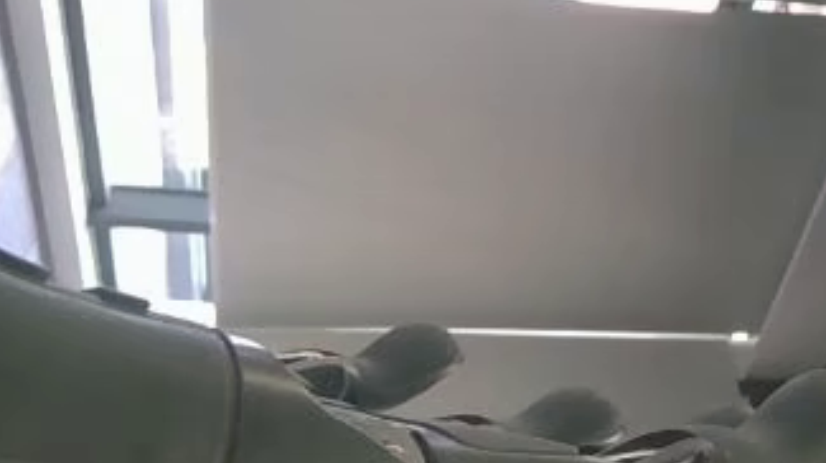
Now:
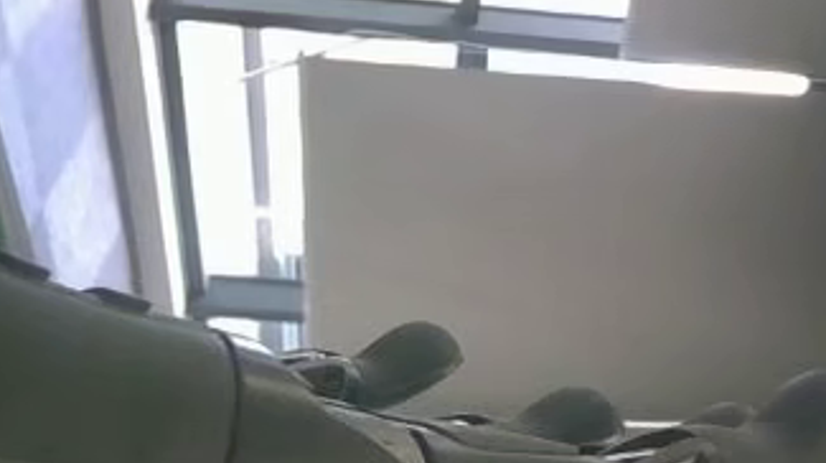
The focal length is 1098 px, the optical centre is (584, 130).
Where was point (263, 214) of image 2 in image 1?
[166, 124]
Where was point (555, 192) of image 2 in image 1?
[465, 105]
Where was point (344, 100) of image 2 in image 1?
[251, 10]
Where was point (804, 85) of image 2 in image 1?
[714, 1]
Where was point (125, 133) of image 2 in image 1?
[20, 38]
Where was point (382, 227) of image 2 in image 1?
[290, 139]
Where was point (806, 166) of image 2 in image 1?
[713, 83]
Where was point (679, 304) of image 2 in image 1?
[587, 218]
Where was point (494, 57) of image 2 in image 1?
out of view
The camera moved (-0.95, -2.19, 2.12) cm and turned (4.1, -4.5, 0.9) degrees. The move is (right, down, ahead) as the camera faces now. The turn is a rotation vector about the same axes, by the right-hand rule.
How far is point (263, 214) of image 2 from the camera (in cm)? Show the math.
Match in image 1: (166, 124)
Lens distortion: small
Corrected for the turn = (166, 124) rotated by (-4.1, 4.5, -0.9) degrees = (262, 208)
Shift in y = 208 − 214 = -6 px, too small to triangulate
Estimated depth ≈ 390.6 cm
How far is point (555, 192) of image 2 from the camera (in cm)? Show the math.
Match in image 1: (465, 105)
Lens distortion: small
Corrected for the turn = (465, 105) rotated by (-4.1, 4.5, -0.9) degrees = (552, 185)
Shift in y = 185 − 192 = -7 px, too small to triangulate
Estimated depth ≈ 376.6 cm
